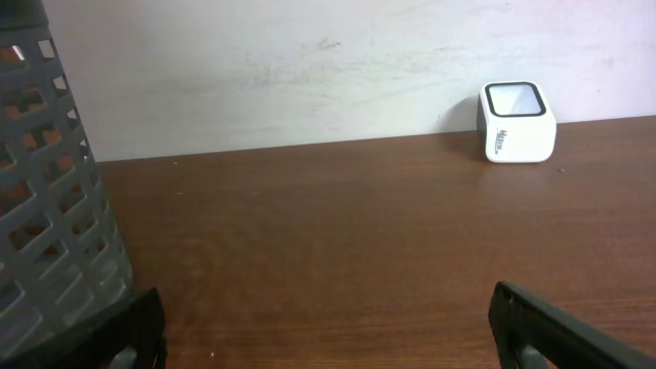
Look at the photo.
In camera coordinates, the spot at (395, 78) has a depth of 564 mm.
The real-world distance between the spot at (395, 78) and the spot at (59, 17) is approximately 556 mm.
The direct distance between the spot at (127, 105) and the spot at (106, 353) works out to 649 mm.
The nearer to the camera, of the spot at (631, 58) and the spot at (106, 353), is the spot at (106, 353).
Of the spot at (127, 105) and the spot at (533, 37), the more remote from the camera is the spot at (127, 105).
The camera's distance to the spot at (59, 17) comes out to 534 mm.
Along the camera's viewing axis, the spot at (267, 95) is 588 mm out.
